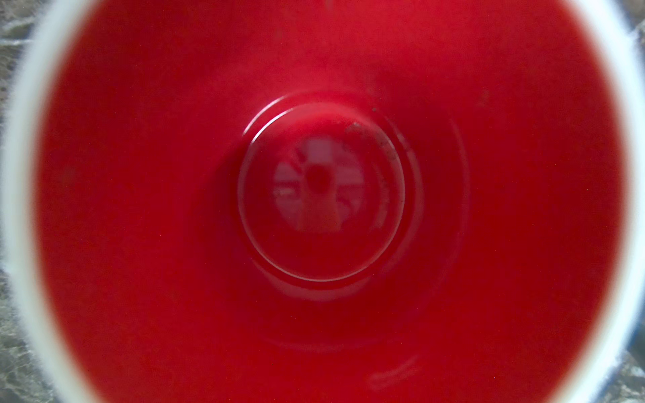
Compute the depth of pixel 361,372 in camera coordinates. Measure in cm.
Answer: roughly 7 centimetres
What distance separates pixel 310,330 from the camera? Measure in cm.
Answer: roughly 9 centimetres
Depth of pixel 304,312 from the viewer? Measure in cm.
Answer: roughly 11 centimetres
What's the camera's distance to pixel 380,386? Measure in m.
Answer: roughly 0.07 metres
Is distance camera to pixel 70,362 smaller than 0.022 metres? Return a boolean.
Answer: false
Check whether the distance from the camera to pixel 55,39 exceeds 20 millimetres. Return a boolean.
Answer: true
